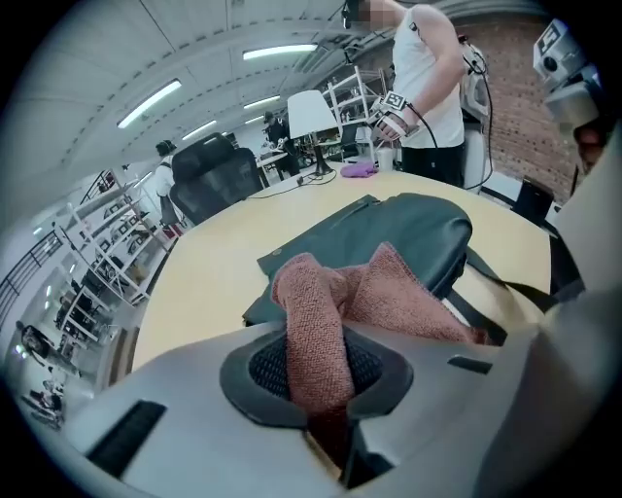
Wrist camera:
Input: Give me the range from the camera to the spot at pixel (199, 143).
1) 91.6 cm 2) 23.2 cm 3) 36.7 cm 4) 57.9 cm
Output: 4) 57.9 cm
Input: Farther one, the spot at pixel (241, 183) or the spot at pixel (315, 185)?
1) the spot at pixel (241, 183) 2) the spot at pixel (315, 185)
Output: 1) the spot at pixel (241, 183)
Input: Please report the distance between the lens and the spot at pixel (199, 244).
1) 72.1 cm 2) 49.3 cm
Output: 2) 49.3 cm
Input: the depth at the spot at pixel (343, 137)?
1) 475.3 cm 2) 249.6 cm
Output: 2) 249.6 cm
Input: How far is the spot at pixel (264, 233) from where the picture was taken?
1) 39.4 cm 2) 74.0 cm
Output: 1) 39.4 cm
